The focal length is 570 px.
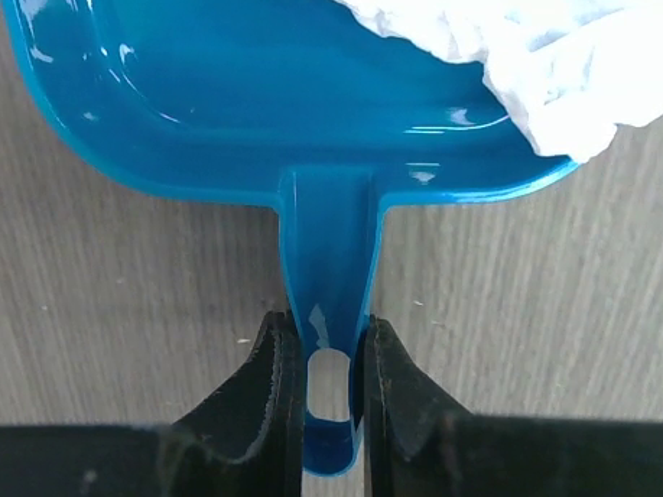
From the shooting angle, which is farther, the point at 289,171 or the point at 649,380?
the point at 649,380

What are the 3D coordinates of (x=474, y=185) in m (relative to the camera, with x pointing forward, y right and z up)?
(0.108, 0.027, 0.012)

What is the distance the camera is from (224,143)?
0.412 feet

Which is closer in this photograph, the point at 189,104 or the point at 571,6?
the point at 571,6

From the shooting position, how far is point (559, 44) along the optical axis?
0.092 m

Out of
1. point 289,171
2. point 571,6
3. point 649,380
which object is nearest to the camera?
point 571,6

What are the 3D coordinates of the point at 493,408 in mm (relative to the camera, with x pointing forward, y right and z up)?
(170, 49, -49)

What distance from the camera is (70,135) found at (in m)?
0.106

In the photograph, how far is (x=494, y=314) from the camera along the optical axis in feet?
0.508

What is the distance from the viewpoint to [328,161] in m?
0.116

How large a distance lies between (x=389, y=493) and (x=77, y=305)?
119 millimetres

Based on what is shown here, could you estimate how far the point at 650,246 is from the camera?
0.145 meters

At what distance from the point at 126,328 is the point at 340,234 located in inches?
2.95

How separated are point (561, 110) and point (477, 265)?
60 millimetres

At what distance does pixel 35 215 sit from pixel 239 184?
0.063 meters

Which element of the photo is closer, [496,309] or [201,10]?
[201,10]

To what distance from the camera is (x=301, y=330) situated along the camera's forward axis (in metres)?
0.126

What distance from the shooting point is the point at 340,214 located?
115 millimetres

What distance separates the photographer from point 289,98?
12.3 centimetres

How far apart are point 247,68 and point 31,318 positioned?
9.2 cm

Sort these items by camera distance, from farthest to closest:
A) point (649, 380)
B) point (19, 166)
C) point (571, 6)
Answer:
1. point (649, 380)
2. point (19, 166)
3. point (571, 6)

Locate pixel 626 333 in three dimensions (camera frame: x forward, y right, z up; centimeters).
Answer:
(15.8, 8.4, -2.4)
